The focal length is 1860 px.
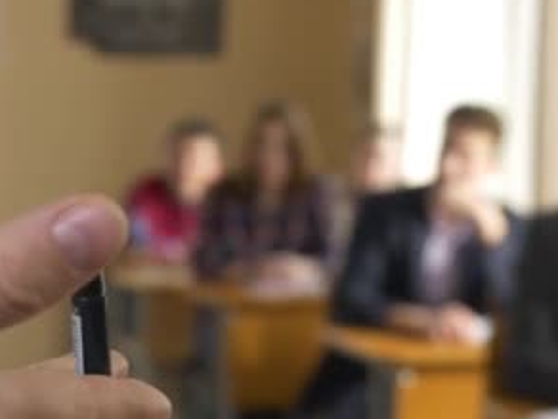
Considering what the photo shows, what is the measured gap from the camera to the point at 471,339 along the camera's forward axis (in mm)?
5091

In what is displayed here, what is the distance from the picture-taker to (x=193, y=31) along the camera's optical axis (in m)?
9.77

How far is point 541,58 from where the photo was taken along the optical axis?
6202mm

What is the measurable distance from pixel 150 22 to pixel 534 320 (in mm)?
5734

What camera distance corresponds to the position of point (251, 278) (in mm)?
6826

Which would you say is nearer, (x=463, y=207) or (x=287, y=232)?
(x=463, y=207)

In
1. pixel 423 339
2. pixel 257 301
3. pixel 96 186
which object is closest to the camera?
pixel 423 339

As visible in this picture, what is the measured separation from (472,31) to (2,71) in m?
2.62

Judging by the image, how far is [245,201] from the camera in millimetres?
7257

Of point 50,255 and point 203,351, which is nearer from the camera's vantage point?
point 50,255

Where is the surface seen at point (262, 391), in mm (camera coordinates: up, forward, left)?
(-614, 6305, 55)

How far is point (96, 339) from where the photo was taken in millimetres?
442

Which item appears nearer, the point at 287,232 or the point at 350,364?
the point at 350,364

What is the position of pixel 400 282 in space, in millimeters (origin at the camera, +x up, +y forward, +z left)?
(-220, 5655, -368)

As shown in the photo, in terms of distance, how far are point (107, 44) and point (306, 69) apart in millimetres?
1103

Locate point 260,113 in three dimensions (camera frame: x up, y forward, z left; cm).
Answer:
(38, 742, 7)

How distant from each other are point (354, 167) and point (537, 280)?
3.77m

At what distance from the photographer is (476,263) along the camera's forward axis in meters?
5.59

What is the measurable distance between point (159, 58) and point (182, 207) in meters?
1.39

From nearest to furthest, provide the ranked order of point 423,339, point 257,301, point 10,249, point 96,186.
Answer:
point 10,249 < point 423,339 < point 257,301 < point 96,186

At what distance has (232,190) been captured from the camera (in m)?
7.27

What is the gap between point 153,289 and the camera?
7.08 metres

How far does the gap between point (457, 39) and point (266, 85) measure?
198cm
